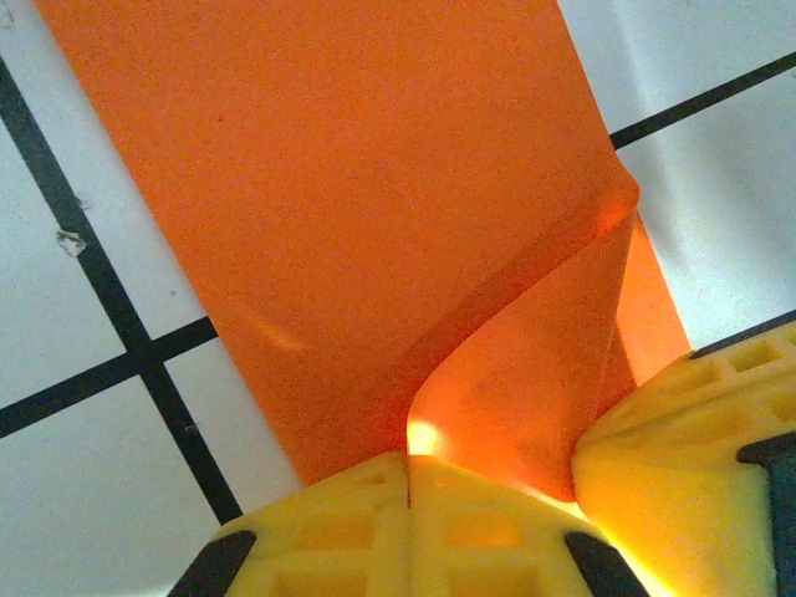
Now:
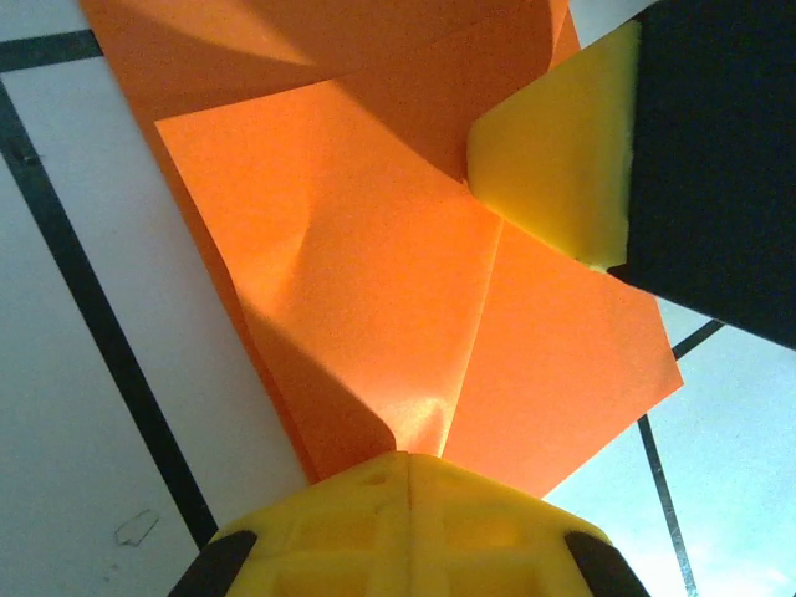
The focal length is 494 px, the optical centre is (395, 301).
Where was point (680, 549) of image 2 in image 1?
out of view
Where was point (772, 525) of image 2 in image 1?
out of view
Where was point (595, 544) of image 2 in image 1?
on the gripper
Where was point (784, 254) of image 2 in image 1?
out of view
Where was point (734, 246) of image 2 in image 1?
out of view
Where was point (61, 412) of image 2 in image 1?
out of view
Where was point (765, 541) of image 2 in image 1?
out of view
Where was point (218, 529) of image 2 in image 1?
on the gripper
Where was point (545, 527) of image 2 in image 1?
on the gripper
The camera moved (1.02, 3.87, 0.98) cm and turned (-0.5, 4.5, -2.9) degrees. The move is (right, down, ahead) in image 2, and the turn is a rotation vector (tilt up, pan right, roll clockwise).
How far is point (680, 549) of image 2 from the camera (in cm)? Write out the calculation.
Same point in image 1: out of view, so can't triangulate
Estimated depth ≈ 13.4 cm
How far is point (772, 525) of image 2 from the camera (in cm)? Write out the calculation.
Same point in image 1: out of view, so can't triangulate
Estimated depth ≈ 15.3 cm
